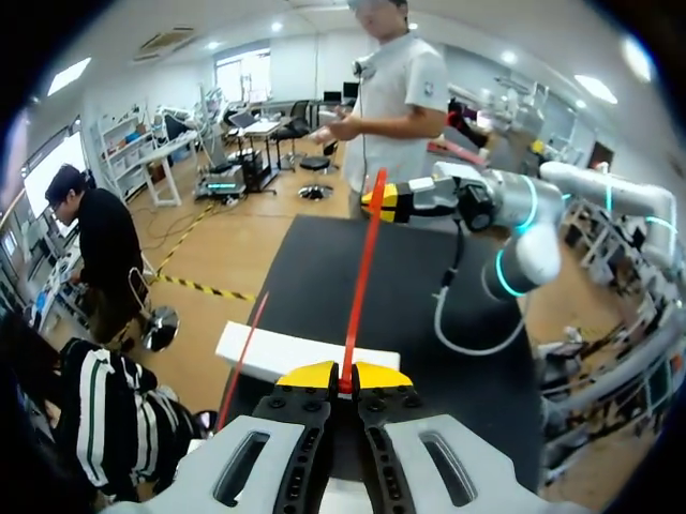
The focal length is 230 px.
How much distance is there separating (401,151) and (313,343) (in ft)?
2.077

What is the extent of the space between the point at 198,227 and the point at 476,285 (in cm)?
231.2

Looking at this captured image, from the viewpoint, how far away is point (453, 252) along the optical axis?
0.640 metres

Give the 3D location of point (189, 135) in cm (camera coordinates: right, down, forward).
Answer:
(-213.2, -173.8, 212.4)

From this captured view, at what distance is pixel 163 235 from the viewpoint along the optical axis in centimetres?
181.3

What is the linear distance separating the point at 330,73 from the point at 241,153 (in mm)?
3028

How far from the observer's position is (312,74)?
336.3 cm

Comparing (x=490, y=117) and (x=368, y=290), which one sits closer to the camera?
(x=368, y=290)

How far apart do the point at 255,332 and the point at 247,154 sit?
8.459ft

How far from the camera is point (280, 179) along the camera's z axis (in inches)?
101.71

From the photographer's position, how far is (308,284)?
534 mm

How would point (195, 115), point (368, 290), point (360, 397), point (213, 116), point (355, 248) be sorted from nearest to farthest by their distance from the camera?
point (360, 397) → point (368, 290) → point (355, 248) → point (195, 115) → point (213, 116)

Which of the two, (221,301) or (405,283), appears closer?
(405,283)

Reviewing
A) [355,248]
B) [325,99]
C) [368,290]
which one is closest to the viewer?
[368,290]

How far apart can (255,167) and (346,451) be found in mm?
2699

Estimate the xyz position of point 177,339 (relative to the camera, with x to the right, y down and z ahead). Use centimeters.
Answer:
(-111.1, 49.3, 111.4)

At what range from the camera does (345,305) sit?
497 millimetres

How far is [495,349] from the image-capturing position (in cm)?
42.0

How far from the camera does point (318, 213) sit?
2064 mm

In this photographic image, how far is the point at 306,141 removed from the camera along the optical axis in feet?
11.789

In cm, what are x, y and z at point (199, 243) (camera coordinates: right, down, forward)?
(-133.3, -18.9, 173.3)

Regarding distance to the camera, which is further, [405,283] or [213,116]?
[213,116]

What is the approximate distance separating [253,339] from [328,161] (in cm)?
207.3
